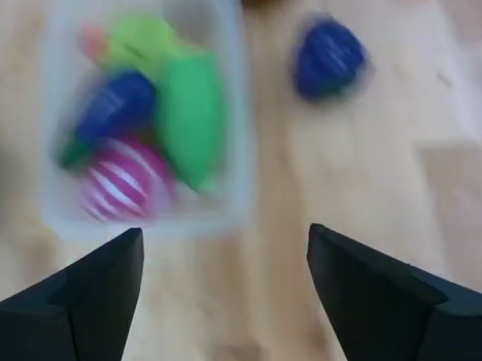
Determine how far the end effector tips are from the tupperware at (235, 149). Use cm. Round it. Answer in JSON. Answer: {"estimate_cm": 14}
